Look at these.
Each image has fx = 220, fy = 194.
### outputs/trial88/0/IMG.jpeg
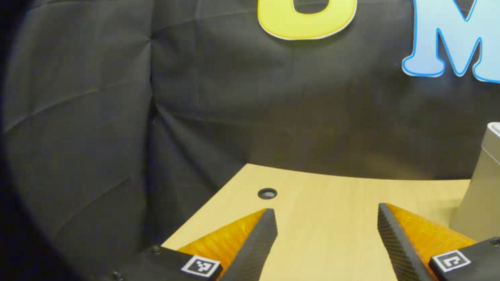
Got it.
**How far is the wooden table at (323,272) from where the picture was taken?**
36.3 centimeters

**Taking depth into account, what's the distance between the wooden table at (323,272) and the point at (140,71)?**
101.9 centimeters

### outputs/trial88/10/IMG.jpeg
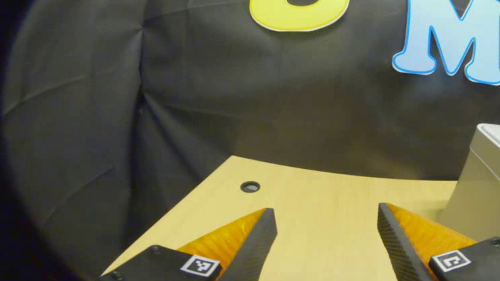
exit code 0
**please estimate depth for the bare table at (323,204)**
55.9 centimeters

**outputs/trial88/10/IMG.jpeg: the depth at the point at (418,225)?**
9.0 centimeters

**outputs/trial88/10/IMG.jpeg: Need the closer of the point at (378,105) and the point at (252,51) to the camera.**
the point at (378,105)

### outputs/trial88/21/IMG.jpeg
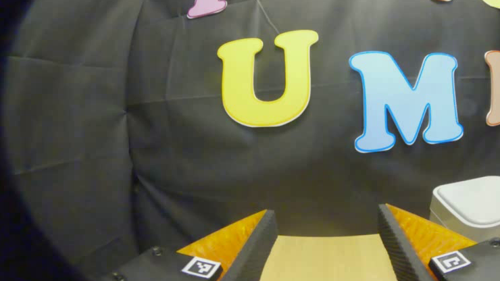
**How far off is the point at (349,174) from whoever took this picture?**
62.8 centimeters

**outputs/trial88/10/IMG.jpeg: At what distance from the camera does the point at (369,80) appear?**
49.0 centimeters

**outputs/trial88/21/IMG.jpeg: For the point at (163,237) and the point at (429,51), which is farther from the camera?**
the point at (163,237)

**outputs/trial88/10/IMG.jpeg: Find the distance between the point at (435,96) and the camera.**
41.8 centimeters

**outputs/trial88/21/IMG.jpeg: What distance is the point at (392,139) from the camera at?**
56.1 centimeters

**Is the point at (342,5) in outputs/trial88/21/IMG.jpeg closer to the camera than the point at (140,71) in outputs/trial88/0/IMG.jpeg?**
yes

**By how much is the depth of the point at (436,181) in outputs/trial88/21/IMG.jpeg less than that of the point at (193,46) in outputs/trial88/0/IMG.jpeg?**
20.4 centimeters

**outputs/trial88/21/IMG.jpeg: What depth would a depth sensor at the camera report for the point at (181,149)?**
83.3 centimeters

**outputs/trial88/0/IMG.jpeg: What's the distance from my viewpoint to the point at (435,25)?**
33.7 centimeters

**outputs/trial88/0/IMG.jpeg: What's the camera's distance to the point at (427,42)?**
36.9 centimeters

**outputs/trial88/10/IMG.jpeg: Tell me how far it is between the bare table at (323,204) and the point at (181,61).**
73.0 centimeters

